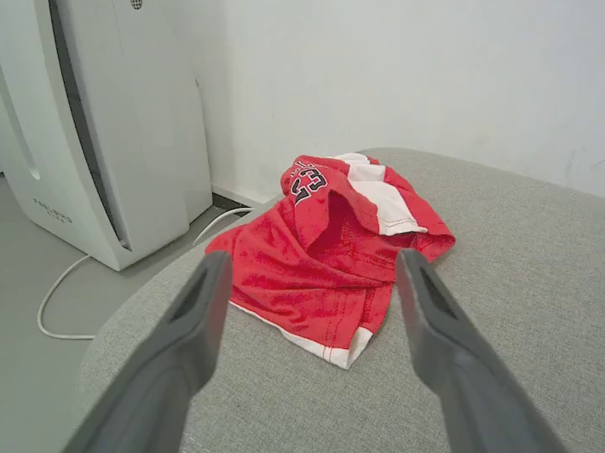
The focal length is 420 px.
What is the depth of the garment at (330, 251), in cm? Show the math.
Actual size ~ 12.4 cm
Opposite edges: (275, 204), (389, 301)
Apparent size = sqrt((389 - 275)**2 + (301 - 204)**2) = 150 px
Distance from the camera = focal length * actual size / apparent size = 420 * 12.4 / 150 = 34.7 cm
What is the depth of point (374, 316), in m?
0.306
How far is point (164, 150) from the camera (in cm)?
92.2
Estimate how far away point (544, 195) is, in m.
0.484
